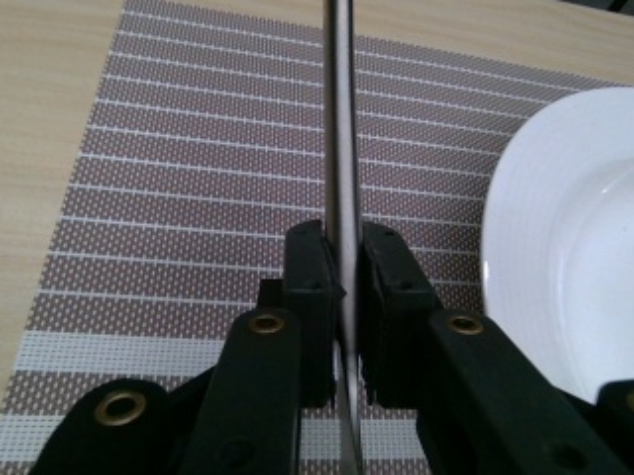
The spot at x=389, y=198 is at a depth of 17.2 centimetres.
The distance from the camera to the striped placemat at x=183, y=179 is 15.5 centimetres.
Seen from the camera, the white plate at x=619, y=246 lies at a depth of 17.8 centimetres.
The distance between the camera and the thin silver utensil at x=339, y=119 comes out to 9.0 centimetres.
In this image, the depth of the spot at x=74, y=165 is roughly 14.8 centimetres.
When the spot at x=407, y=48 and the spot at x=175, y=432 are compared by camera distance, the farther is the spot at x=407, y=48.
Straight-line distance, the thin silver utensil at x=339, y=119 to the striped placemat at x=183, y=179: 8.5 centimetres.
